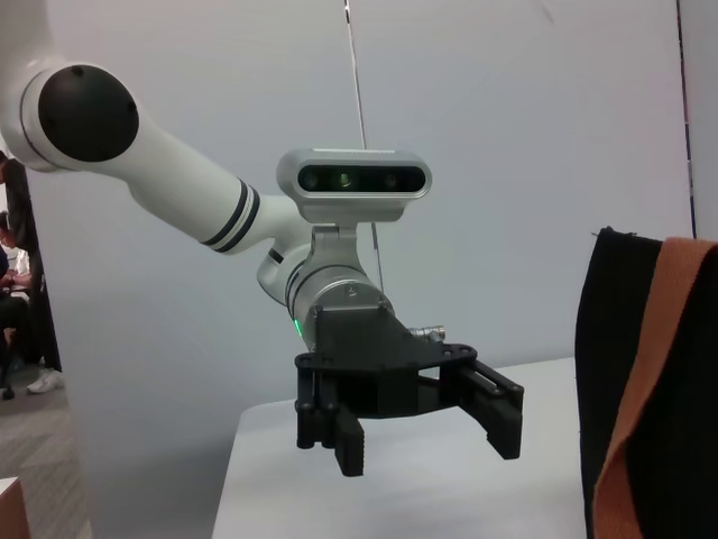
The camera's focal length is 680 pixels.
**From the camera's point of view, is the point at (631, 370) or the point at (487, 237) farther away?**
point at (487, 237)

**Could you estimate how far the point at (554, 119) is from the camera? (Unit: meters) No need to be exact. Digits only.**
0.84

**How far into the scene is the point at (531, 366), counting from the camera? (Unit: meters) No need to be exact. Digits only.**
0.84

**Need to know the nearer one: the point at (24, 447) or the point at (582, 154).**
point at (582, 154)

**Depth reading at the point at (204, 408)? (Unit: meters) No need to be exact. Digits only.**
0.84

